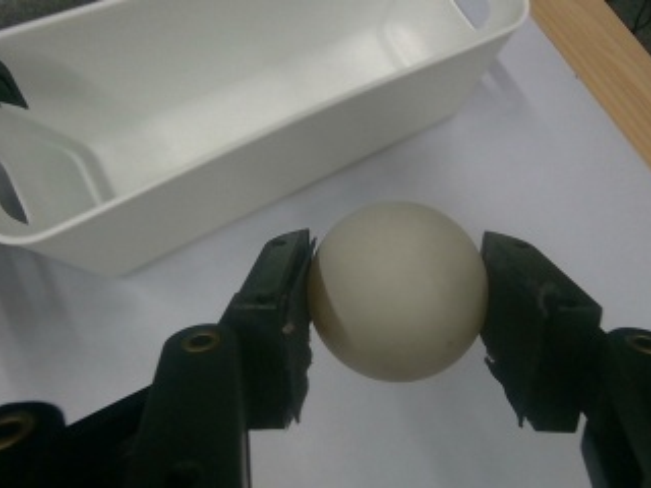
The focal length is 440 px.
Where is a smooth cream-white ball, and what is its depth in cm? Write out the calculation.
Location: (397, 301)
Opposite edges: (310, 291), (485, 291)
Size in pixels = 485 - 310 = 175 px
Actual size: about 3.7 cm
Depth = focal length * actual size / size in pixels = 440 * 3.7 / 175 = 9.3 cm
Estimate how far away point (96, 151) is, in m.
0.28
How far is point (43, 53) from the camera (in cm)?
20.8
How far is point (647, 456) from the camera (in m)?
0.05
